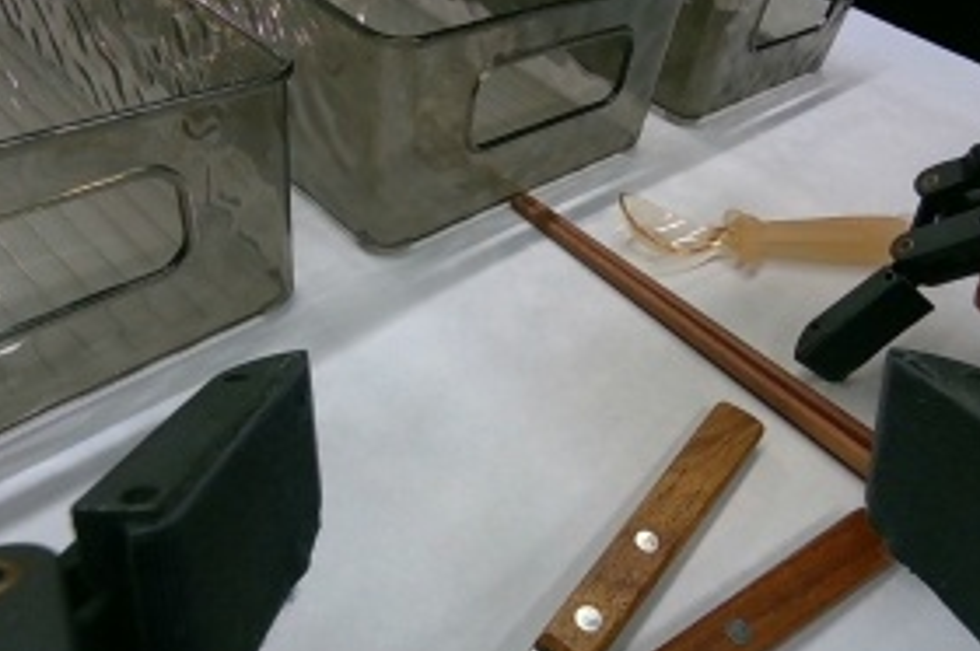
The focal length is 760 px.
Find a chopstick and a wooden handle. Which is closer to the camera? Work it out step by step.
Chopstick: at (838, 432), depth ≈ 23.2 cm
Wooden handle: at (582, 628), depth ≈ 16.4 cm
Depths: 16.4 < 23.2
Answer: wooden handle
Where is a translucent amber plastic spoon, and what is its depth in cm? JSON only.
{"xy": [817, 239], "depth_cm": 29.5}
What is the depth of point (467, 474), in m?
0.202
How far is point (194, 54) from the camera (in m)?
0.218
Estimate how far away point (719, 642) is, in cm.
16.8
